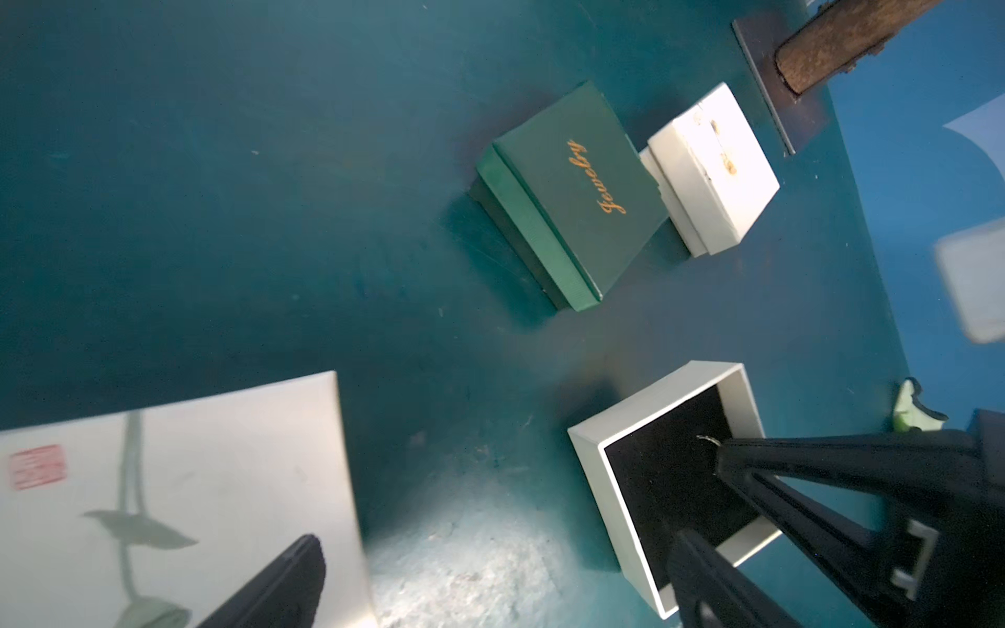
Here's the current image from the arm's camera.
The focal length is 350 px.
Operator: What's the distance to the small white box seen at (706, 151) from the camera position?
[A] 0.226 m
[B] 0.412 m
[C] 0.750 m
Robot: [A] 0.226 m
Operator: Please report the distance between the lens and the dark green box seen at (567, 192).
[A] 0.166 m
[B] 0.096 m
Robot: [A] 0.166 m
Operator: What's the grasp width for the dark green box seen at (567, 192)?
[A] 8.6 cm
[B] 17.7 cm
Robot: [A] 8.6 cm
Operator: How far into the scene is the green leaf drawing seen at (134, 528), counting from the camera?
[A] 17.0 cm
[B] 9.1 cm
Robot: [B] 9.1 cm
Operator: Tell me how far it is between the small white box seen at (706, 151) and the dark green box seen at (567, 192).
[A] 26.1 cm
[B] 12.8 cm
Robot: [B] 12.8 cm
